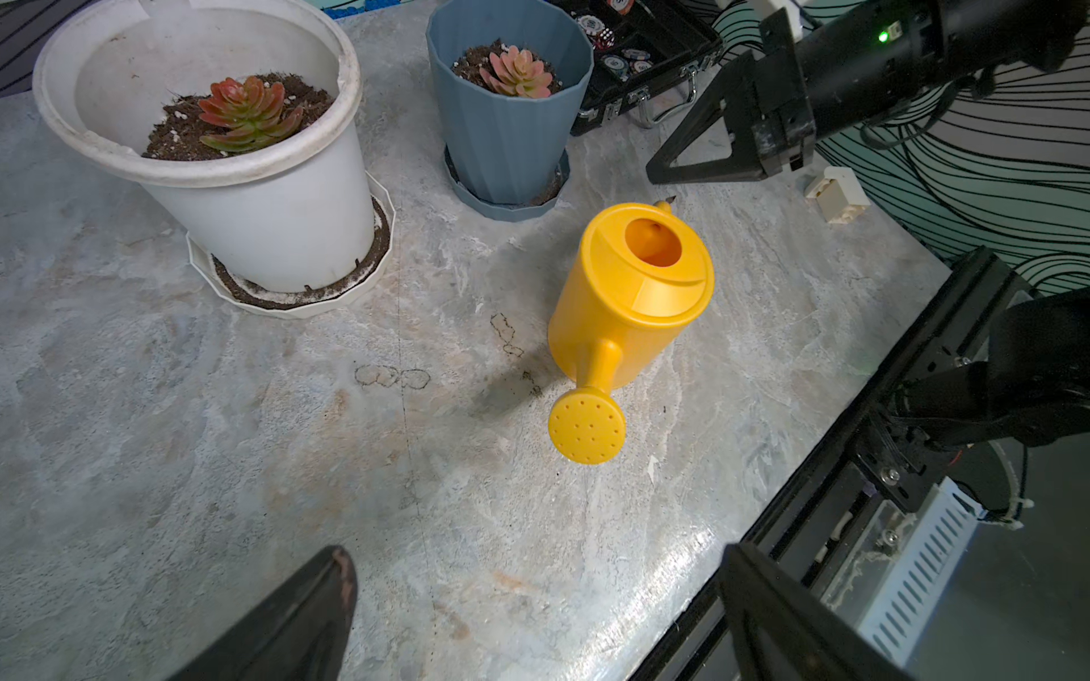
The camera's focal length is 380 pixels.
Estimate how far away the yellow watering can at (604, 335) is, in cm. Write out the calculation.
True size ~ 15.5 cm
Opposite edges: (548, 430), (676, 217)
Apparent size = sqrt((676 - 548)**2 + (430 - 217)**2) = 249 px
Depth = focal length * true size / apparent size = 380 * 15.5 / 249 = 23.7 cm
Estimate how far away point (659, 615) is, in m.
0.28
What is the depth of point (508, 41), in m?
0.37
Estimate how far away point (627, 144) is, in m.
0.48
